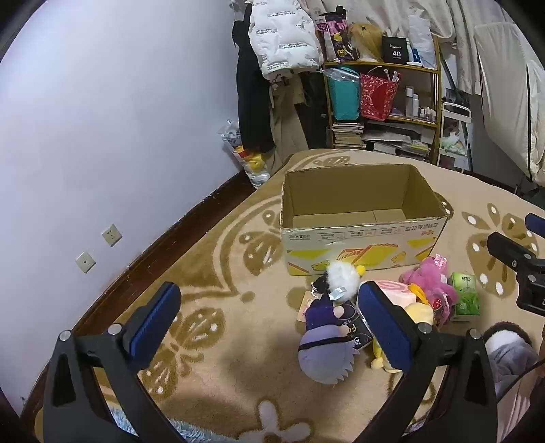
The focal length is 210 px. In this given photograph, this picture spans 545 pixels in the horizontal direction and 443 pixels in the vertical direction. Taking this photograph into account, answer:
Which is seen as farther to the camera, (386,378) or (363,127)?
(363,127)

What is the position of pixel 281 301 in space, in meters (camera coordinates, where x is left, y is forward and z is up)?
(-0.018, 0.298, -0.117)

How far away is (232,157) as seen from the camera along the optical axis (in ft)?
4.51

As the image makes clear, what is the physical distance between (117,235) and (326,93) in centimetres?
141.4

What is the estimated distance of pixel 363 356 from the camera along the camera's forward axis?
211mm

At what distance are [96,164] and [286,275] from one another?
0.96 meters

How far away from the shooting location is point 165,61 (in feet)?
2.51

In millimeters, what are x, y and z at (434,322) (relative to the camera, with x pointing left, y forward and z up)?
(-190, 165, -115)

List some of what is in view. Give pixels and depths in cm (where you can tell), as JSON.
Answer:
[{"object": "wall", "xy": [102, 119]}, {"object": "green tissue pack", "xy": [466, 296]}, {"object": "white fluffy toy", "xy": [342, 278], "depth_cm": 26.3}, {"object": "open empty cardboard box", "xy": [361, 234], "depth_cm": 25.0}, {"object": "plastic bag", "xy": [245, 153], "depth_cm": 123.7}, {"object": "purple-haired doll", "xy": [325, 344], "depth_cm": 18.6}]

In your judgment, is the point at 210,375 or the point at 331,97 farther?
the point at 331,97

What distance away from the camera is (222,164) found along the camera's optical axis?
132.7 centimetres

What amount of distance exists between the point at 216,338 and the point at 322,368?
0.16m

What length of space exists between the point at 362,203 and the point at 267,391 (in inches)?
14.32

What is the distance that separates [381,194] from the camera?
1.209ft

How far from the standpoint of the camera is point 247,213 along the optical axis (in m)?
0.50

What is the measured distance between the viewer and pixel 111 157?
2.450 ft

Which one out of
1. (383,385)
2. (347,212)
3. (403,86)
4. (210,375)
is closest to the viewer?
(383,385)

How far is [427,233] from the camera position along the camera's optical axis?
9.43 inches
